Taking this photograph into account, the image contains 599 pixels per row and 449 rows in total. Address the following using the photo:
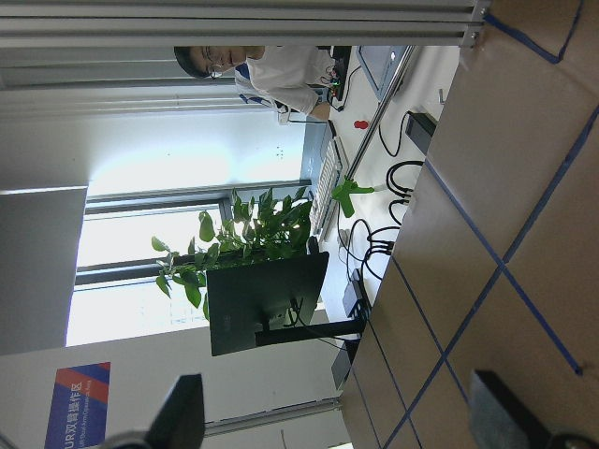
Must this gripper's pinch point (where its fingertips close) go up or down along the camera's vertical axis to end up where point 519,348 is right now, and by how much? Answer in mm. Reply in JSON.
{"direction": "down", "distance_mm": 102}

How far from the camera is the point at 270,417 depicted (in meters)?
1.36

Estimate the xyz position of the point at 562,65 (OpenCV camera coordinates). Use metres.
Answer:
(0.273, -0.166, 0.453)

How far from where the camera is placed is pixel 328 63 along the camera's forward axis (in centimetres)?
138.7

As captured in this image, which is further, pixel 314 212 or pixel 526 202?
pixel 314 212

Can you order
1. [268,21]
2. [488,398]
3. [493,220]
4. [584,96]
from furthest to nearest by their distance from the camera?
[493,220] → [268,21] → [584,96] → [488,398]

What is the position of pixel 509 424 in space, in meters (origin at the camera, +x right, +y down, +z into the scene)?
(0.055, 0.053, 0.115)

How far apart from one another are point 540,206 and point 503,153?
88 mm

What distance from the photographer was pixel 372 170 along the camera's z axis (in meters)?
1.12

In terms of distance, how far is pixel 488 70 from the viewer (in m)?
0.56

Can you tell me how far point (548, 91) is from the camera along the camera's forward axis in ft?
1.55

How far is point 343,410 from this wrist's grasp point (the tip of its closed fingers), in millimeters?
1299

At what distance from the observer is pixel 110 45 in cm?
46.5

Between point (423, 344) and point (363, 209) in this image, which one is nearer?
point (423, 344)

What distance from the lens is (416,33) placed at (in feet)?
1.77

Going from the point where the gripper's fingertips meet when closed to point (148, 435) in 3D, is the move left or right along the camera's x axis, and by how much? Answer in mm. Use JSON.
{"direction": "left", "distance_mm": 51}

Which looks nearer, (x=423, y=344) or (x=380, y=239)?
(x=423, y=344)

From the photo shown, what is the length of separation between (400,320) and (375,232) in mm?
263

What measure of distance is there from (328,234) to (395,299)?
2.209 feet

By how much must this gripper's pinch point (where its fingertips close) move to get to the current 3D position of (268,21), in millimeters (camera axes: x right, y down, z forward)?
(-49, -286, 328)

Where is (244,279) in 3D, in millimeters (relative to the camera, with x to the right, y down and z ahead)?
(-142, 138, 1094)

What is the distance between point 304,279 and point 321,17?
2.528ft

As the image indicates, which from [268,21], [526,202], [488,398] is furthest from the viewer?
[526,202]

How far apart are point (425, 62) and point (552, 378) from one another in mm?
592

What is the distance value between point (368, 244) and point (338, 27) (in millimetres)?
754

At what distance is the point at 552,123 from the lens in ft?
1.55

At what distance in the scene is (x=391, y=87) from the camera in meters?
0.86
